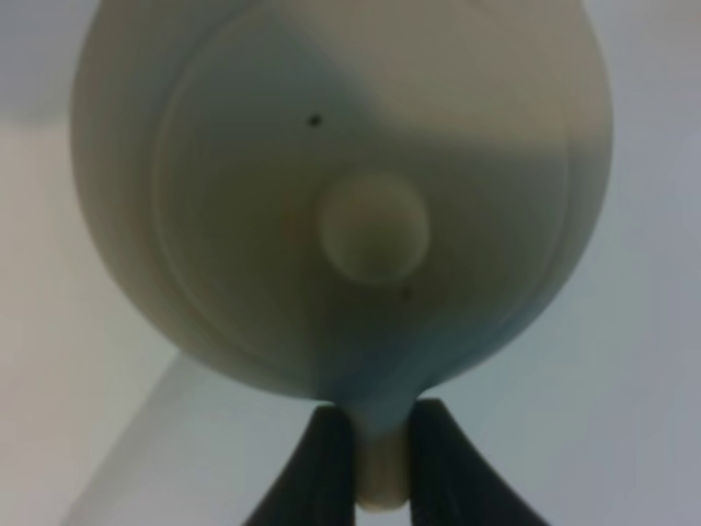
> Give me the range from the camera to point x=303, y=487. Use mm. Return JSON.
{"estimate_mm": 88}
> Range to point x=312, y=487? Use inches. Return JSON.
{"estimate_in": 3.5}
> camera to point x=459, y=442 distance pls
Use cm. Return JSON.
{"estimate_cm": 9.7}
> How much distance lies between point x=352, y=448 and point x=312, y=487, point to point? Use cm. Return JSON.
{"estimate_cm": 2.1}
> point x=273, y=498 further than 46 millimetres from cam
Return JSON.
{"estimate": true}
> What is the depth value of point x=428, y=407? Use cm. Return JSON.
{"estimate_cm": 11.0}
